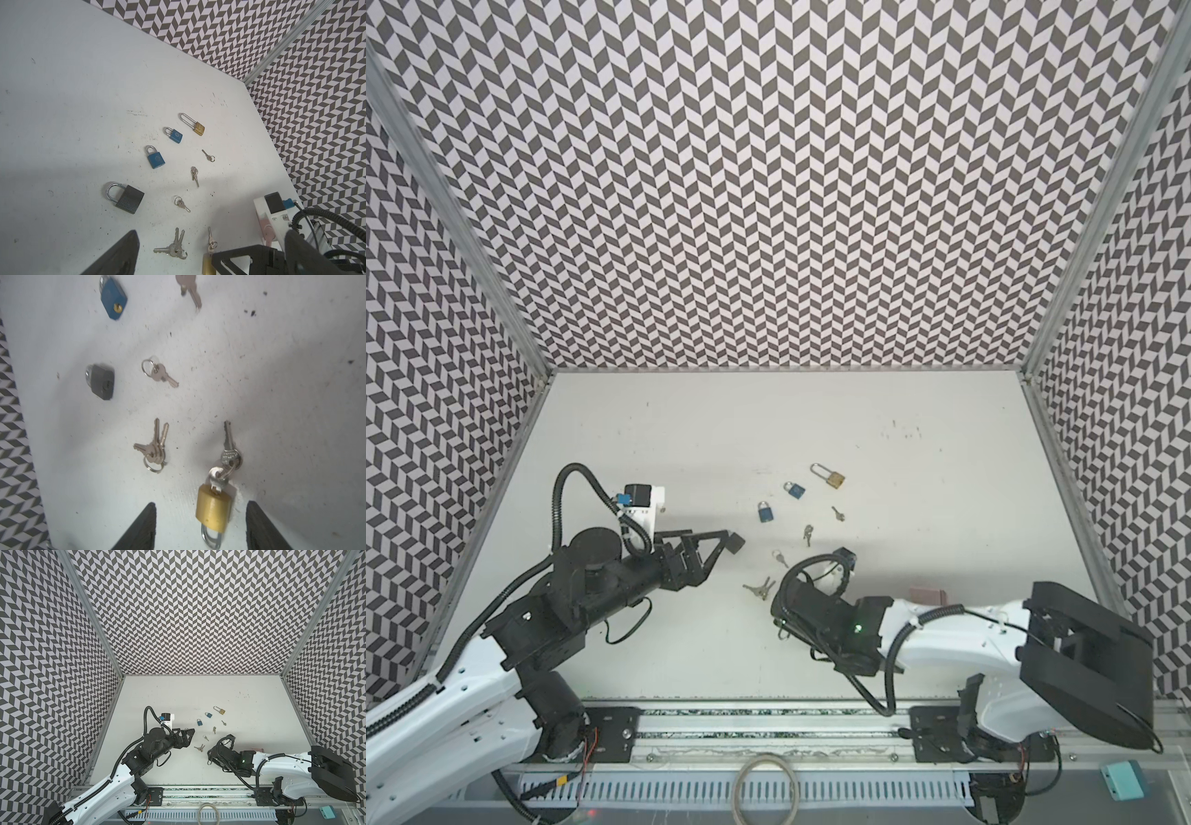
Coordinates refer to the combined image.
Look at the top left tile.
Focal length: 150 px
For this image, determine the depth of the point at 211,247. [cm]
The camera is 26.8cm from the point at 211,247.
Say whether the point at 214,103 is located less than 24cm from the camera that shot this.
nope
Depth to the grey padlock near 129,198, please. [cm]
That's 24.0cm.
Depth check: is the point at 325,65 in front of the point at 43,145 from the camera's point of view?
nope
Does the point at 300,46 fall at a range of less than 140cm from the camera?
yep
How far apart are the grey padlock near 129,198 and the point at 43,145 in real space, point to point, in cm?
The distance is about 12.8cm.
Taking depth into account, what's the distance between the point at 337,156 and the point at 211,247, in cm?
That's roughly 60.5cm.
For this image, determine the depth of the point at 111,133. [cm]
Looks like 29.2cm.
